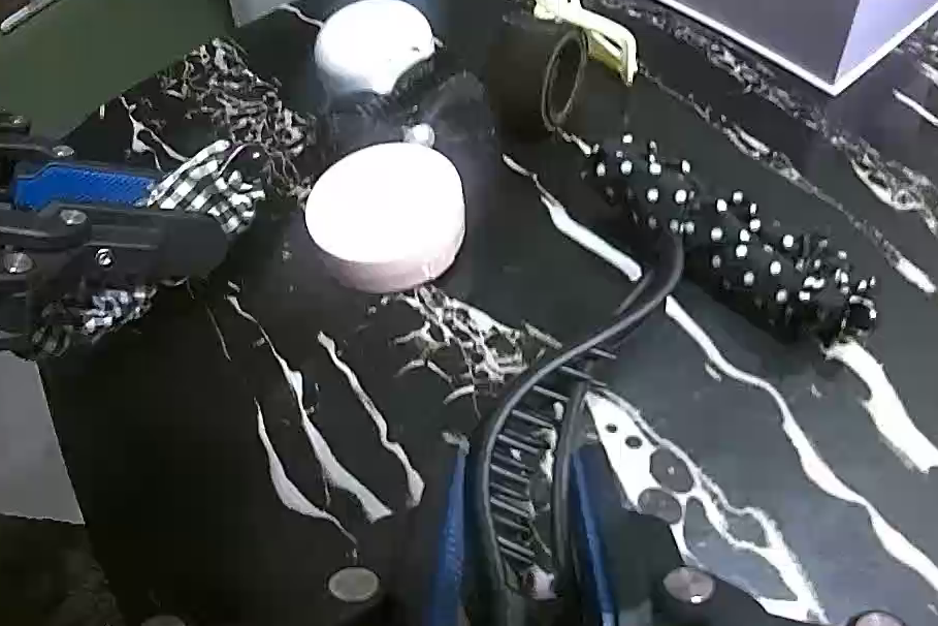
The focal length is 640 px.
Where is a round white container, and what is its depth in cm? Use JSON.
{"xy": [386, 217], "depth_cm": 18.9}
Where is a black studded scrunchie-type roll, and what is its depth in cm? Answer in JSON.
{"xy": [728, 243], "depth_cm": 18.0}
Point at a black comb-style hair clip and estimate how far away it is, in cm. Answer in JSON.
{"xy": [573, 377], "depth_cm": 15.3}
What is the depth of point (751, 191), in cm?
21.9
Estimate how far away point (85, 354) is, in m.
0.192
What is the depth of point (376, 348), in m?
0.188
